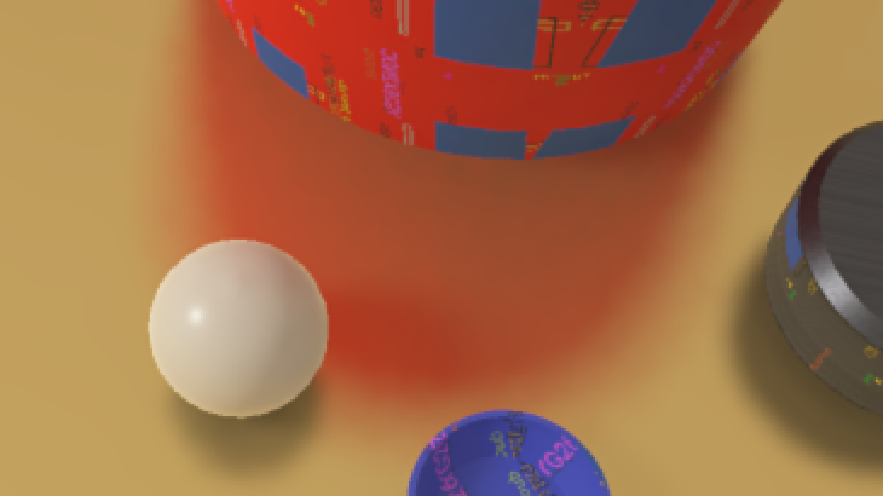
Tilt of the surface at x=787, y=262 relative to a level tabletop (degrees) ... 90
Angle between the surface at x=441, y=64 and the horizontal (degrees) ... 82
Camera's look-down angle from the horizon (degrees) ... 57
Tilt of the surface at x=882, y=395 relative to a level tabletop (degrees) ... 90
